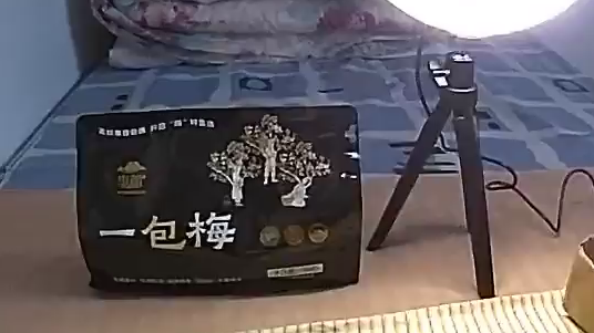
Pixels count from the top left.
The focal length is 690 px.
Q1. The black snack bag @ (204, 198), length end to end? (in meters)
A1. 0.233m or so.

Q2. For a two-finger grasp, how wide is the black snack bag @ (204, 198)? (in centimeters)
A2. Maybe 15.1cm.

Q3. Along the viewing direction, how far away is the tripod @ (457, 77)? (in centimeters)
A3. That's 53.3cm.

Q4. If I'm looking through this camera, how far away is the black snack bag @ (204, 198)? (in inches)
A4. 21.8in.

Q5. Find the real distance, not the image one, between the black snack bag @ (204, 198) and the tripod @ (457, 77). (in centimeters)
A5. Roughly 22.8cm in a straight line.

